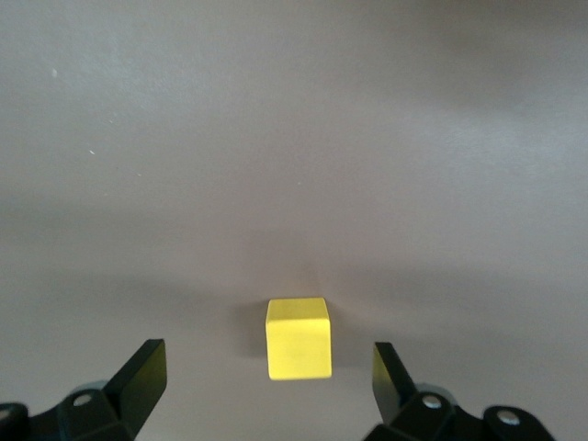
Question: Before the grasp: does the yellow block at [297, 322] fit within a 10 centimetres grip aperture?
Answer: yes

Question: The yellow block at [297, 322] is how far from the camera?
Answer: roughly 26.8 centimetres

